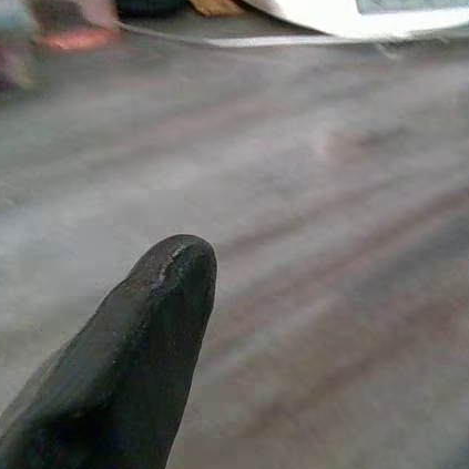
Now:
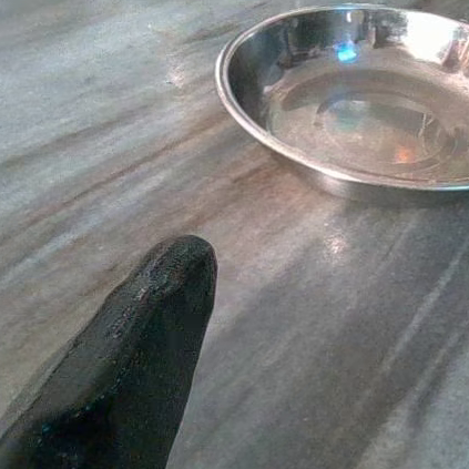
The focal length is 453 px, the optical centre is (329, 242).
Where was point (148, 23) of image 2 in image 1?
[322, 122]
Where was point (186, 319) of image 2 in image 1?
on the gripper
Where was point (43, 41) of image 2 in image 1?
[230, 135]
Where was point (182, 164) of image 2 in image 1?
[349, 286]
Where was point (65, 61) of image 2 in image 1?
[247, 157]
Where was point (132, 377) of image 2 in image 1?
on the gripper
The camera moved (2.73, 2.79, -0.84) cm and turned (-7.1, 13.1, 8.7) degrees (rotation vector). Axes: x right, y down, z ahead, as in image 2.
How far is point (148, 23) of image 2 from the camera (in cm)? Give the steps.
Match in image 1: (322, 122)
Lens distortion: small
Without the rotation = (322, 122) rotated by (7.1, -13.1, -8.7) degrees = (189, 65)
Shift in y = 65 - 23 = 42 px
Pixels from centre = 65 - 242 = -177 px
Depth = (focal length · move down - pixels from centre · move ahead) / shift = (453 · 2.79 - (-177) · (-0.84)) / 42 = (1263.87 - 148.68) / 42 = 1115.19 / 42 = 26.6 cm
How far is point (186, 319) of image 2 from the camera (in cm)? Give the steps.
Match in image 1: it moves with the camera, so can't triangulate
Depth by eye ≈ 8.2 cm
